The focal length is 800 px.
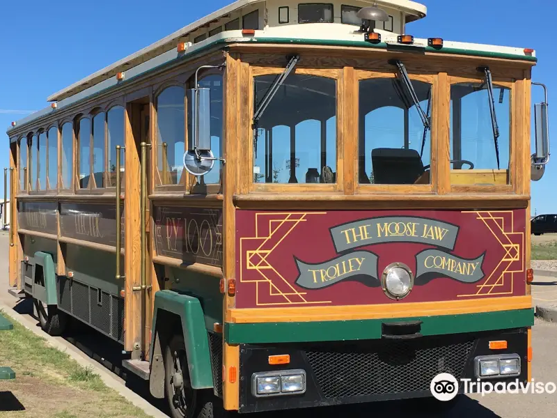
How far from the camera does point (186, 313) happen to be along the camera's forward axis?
580 cm

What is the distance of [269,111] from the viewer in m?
5.46

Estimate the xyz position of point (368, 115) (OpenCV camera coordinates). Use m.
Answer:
(0.63, -0.65, 5.66)

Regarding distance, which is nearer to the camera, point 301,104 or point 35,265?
point 301,104

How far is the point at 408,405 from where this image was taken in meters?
7.24

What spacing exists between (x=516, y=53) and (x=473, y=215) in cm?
127

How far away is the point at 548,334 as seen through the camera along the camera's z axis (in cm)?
1102

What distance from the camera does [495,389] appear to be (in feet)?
19.8

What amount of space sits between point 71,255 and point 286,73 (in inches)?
199

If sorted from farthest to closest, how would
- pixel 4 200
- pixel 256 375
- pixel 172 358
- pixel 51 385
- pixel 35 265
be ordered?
pixel 4 200
pixel 35 265
pixel 51 385
pixel 172 358
pixel 256 375

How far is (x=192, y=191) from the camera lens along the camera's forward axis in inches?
237

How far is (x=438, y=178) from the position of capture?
5.77 metres

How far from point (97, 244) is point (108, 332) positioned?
0.92 meters

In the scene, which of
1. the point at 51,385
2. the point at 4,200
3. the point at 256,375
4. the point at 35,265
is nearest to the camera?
the point at 256,375

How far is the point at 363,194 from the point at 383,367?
4.00 ft

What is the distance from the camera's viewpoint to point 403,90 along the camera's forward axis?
5.74 meters

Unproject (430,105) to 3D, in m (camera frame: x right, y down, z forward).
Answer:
(1.10, -0.75, 5.80)

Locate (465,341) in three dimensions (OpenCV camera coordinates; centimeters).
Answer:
(135, 96, 583)

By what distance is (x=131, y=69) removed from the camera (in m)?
7.29

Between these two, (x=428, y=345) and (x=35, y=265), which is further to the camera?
(x=35, y=265)

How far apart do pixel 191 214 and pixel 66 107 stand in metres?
4.12

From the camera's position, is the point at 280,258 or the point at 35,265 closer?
the point at 280,258

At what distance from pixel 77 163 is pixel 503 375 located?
542 cm
